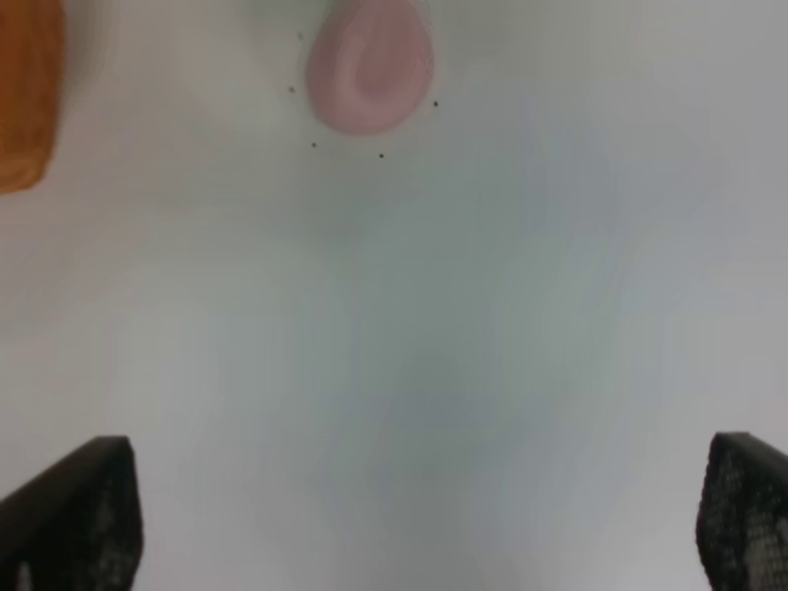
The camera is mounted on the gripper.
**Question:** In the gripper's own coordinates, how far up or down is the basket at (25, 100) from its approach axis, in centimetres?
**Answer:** Up: 2.5 cm.

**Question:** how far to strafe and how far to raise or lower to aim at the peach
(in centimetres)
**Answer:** Left: 0.8 cm / up: 3.5 cm.

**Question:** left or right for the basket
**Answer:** Left.

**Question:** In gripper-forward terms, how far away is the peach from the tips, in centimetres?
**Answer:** 27.8 cm.

